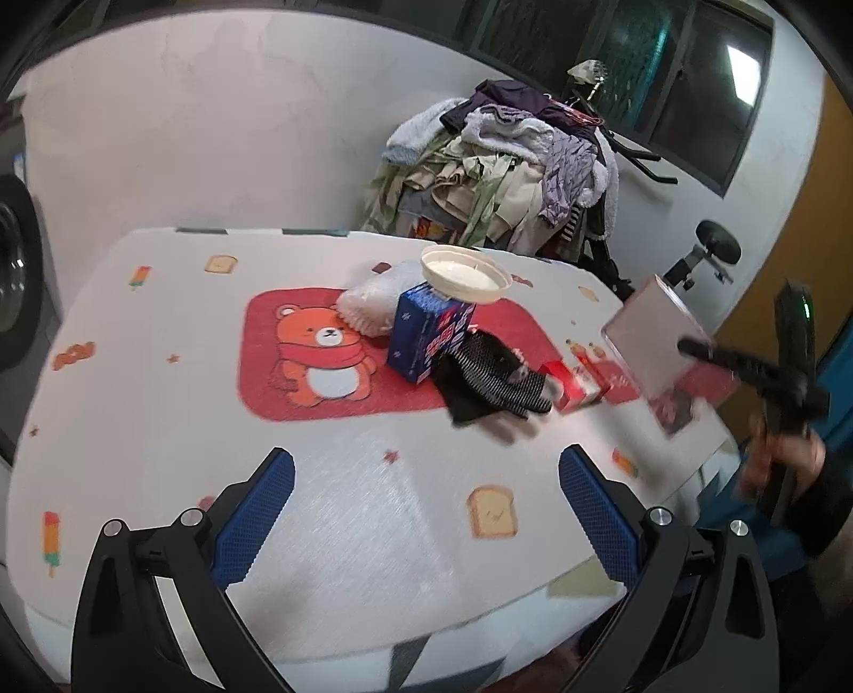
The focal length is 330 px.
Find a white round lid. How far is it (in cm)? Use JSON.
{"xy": [467, 274], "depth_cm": 30.0}
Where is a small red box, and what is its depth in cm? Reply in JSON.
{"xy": [573, 387], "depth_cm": 33.6}
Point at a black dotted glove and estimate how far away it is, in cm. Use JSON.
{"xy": [490, 384], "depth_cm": 29.6}
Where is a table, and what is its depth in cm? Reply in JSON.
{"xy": [160, 320], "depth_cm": 25.9}
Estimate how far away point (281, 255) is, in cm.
40.2
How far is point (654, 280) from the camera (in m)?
0.288
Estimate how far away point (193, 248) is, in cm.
35.7
